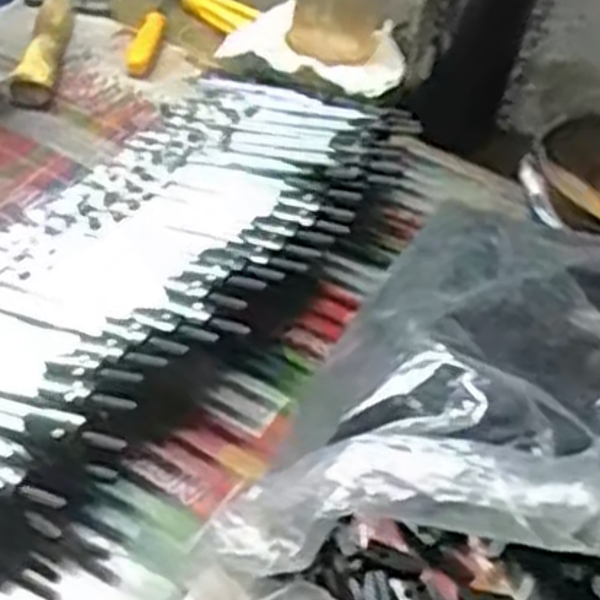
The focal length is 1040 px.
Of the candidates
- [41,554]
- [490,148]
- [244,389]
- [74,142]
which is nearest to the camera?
[41,554]

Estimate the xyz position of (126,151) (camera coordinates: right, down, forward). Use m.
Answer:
(-0.097, -0.083, 0.574)

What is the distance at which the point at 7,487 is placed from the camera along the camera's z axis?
0.38 metres

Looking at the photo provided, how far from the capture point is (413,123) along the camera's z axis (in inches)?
23.30

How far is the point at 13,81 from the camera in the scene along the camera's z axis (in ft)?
1.99

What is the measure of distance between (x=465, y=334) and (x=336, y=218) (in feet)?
0.39

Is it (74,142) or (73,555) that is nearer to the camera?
(73,555)

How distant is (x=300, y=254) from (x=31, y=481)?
17.2 centimetres

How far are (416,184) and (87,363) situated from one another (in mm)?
251

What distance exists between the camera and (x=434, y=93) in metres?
0.65

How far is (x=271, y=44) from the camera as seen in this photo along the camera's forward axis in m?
0.68

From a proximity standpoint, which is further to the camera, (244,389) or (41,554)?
(244,389)

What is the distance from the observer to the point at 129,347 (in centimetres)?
42.0

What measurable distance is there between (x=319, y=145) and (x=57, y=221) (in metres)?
0.15

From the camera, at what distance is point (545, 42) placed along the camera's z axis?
678 mm

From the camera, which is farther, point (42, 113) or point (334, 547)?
point (42, 113)

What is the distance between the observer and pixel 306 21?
2.239 feet

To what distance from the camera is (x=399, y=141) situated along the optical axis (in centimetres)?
59.4

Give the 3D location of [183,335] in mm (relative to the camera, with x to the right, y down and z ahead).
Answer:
(-49, 15, 433)

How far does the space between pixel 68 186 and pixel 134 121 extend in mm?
87

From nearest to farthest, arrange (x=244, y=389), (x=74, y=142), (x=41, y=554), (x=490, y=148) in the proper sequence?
(x=41, y=554), (x=244, y=389), (x=74, y=142), (x=490, y=148)

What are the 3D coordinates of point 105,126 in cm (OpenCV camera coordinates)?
(-11.7, -10.4, 61.4)

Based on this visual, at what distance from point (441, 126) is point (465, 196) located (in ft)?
0.20
